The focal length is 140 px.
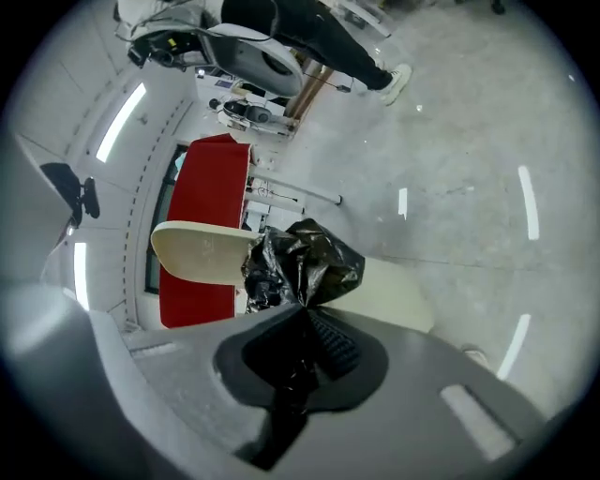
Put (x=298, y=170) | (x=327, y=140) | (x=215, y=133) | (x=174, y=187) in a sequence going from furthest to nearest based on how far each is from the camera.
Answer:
(x=215, y=133), (x=298, y=170), (x=327, y=140), (x=174, y=187)

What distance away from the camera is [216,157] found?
0.460m

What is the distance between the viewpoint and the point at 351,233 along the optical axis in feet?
2.195

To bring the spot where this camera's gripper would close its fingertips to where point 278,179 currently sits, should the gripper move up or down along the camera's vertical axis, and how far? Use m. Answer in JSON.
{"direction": "up", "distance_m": 0.321}

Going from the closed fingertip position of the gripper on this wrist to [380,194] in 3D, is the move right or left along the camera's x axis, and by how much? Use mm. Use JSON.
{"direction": "right", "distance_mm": 336}

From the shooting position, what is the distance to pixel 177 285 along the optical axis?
430 millimetres

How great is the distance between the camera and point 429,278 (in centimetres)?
32.3

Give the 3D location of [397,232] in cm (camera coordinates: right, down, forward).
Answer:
(33.9, -1.8, 44.9)

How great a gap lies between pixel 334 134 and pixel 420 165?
850 mm

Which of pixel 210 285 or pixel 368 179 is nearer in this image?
pixel 210 285

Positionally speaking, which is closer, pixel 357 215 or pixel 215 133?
pixel 357 215

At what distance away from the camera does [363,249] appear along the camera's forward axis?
0.580 metres

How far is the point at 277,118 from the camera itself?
2181 millimetres

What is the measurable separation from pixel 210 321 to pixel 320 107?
231.3 cm

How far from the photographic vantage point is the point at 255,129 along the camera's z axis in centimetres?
251.9

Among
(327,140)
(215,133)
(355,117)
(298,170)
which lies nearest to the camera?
(355,117)

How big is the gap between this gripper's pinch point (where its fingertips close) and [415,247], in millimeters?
460

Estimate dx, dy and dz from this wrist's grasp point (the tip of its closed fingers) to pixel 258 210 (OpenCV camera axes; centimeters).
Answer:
(-100.1, -68.5, 301.1)

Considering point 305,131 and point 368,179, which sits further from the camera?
point 305,131

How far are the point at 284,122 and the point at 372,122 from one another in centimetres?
240.0

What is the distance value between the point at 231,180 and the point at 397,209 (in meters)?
0.640

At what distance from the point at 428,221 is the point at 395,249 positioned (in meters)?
0.148

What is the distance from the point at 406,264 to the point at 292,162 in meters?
2.012

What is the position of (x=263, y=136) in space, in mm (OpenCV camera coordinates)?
(-826, -2177, 2598)

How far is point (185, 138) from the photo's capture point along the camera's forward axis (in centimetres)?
228.7

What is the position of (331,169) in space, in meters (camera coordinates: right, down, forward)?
(0.204, -0.489, 0.938)

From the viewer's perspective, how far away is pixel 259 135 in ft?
8.392
